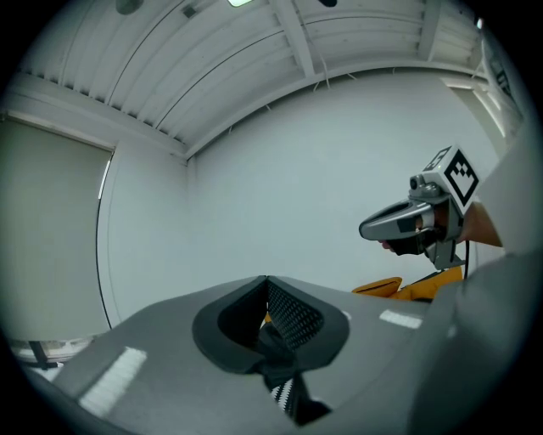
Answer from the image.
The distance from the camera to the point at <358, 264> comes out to eighty-two centimetres.
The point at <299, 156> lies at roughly one hundred thirteen centimetres from the camera.
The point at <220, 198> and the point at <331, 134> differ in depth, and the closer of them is the point at <331, 134>.
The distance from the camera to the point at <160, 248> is one hundred nine centimetres.
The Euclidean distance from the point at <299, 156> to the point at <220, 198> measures ninety-eight centimetres.
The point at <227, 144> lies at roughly one hundred fifty-four centimetres from the camera.
